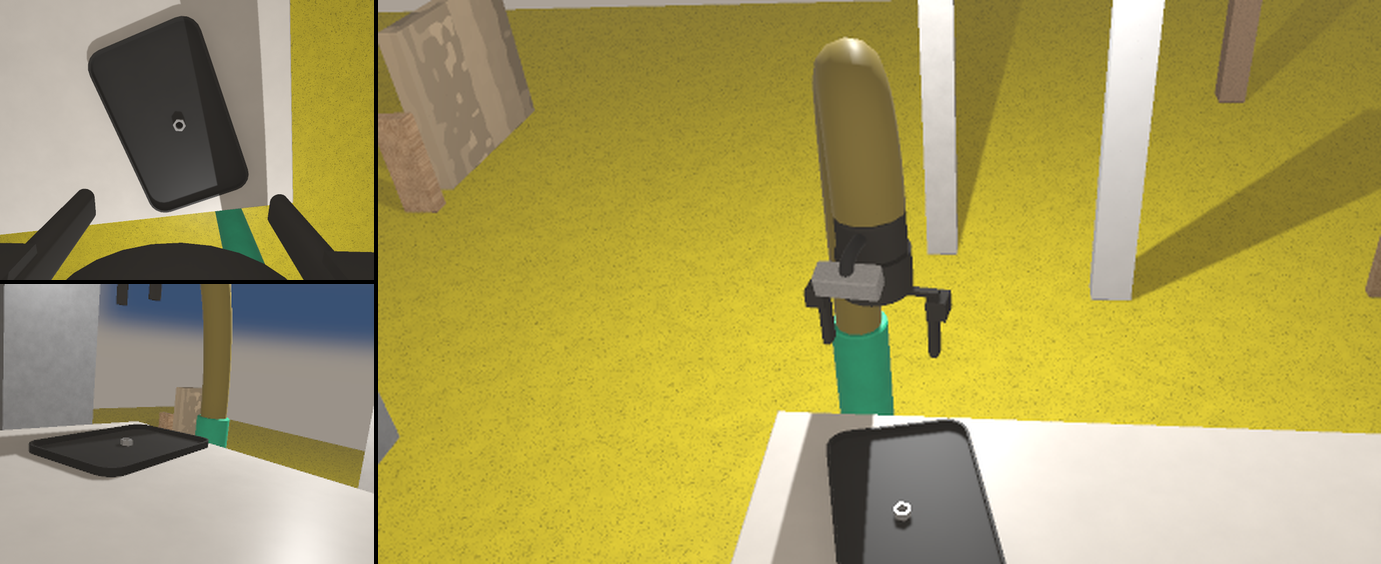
- the nut located at [180, 128] observed depth (centimetres): 37.5
- the tray located at [163, 94] observed depth (centimetres): 36.9
- pixel [48, 209] observed depth (centimetres): 42.8
- pixel [261, 252] observed depth (centimetres): 134.3
- pixel [313, 80] observed depth (centimetres): 109.3
- pixel [322, 103] observed depth (centimetres): 112.0
